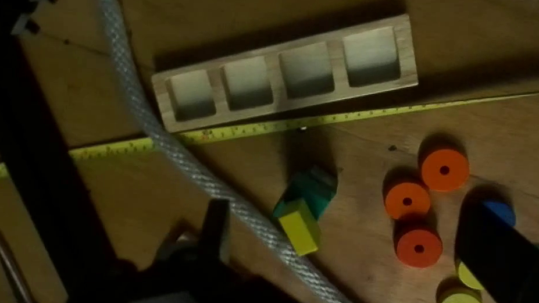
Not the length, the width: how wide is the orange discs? ~0.037 m
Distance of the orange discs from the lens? ~0.343 m
